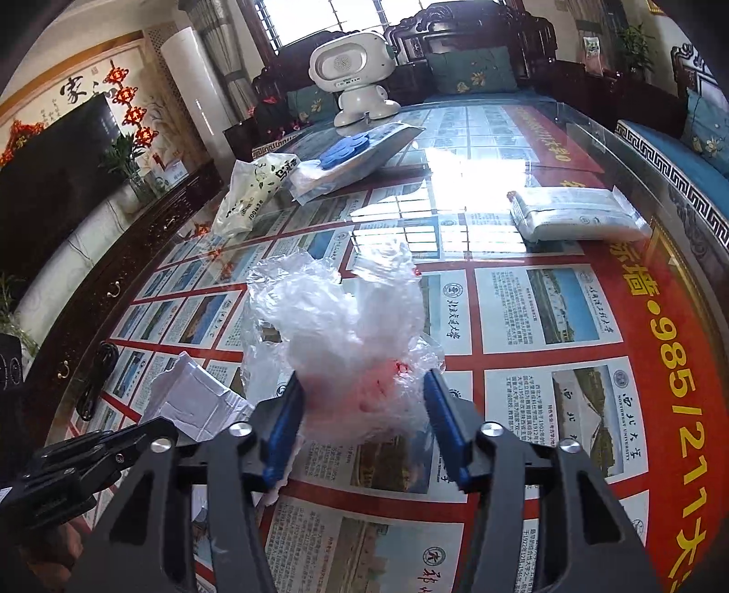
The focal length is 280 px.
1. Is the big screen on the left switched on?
No, the screen on the left is dark.
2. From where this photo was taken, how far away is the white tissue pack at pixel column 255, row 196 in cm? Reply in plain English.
It's about 33.1 centimeters away.
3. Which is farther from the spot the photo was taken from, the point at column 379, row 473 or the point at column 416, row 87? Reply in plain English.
The point at column 416, row 87, by depth.
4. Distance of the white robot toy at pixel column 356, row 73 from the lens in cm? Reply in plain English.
The camera is 59.2 centimeters from the white robot toy at pixel column 356, row 73.
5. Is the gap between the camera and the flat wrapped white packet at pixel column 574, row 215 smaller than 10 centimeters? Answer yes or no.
No.
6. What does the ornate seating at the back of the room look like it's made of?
Dark carved wood
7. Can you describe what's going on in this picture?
A black gripper with blue tips reaches toward crumpled clear plastic on a table covered with a red poster of Chinese universities. Packets, a dark cable and a white robot-like figure also sit on the table. Around it is a living room with carved dark wooden seating, teal cushions and red hanging decorations.
